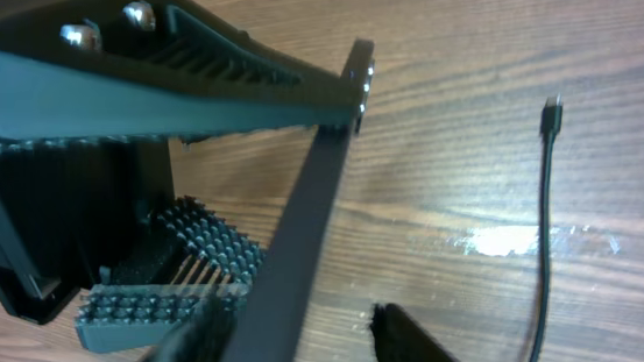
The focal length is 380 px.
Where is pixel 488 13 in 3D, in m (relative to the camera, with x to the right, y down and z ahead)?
(0.132, -0.133, 0.304)

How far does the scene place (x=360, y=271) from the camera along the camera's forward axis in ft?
0.959

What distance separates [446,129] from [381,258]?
4.38 inches

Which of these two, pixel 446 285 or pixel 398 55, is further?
pixel 398 55

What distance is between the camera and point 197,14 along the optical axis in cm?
10.2

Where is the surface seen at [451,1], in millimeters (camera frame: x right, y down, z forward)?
(107, -149, 317)

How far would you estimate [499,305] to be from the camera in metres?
0.257

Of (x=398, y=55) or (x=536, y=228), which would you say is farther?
(x=398, y=55)

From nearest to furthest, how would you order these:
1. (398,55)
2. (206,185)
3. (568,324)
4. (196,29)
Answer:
(196,29)
(568,324)
(398,55)
(206,185)

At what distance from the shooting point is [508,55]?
292mm

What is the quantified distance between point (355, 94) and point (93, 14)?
0.062 metres

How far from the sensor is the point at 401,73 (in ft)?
1.041

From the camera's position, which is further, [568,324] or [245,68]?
[568,324]

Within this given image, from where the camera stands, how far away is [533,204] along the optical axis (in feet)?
0.864

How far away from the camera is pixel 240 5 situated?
39.6 cm

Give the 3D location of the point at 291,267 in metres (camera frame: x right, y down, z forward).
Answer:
(-0.005, 0.014, 0.060)

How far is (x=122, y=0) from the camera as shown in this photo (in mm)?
92

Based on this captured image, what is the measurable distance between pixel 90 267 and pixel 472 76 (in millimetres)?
283

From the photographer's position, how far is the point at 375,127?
0.314 meters

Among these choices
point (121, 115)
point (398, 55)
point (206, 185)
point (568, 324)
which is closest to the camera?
point (121, 115)

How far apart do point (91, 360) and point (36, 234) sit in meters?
0.344

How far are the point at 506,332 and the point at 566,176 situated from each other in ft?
0.370

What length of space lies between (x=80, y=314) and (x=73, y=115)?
3.16 inches
